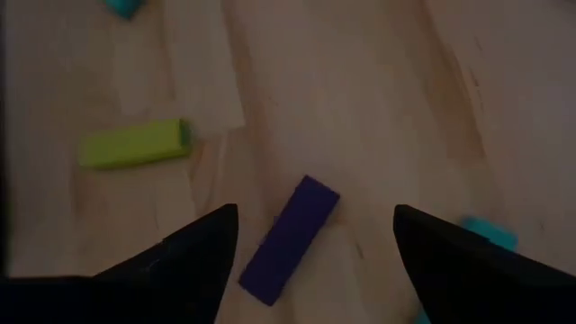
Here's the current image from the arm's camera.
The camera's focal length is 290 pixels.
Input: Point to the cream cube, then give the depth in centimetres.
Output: cream cube not found
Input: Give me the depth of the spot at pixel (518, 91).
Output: 17.6 cm
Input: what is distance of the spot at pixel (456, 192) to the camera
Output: 17.2 cm
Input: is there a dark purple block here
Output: yep
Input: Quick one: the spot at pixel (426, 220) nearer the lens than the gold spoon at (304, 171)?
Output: not in the image
